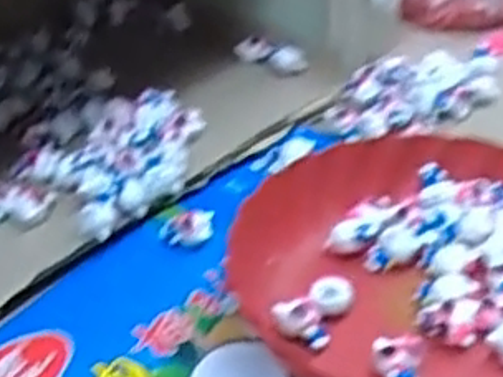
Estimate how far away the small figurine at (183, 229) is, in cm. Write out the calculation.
Opposite edges: (159, 229), (213, 229)
Actual size ≈ 3.7 cm
Size in the image = 213 - 159 = 54 px
Focal length ≈ 930 px
Distance from the camera = focal length × actual size / size in the image = 930 × 3.7 / 54 = 63.7 cm
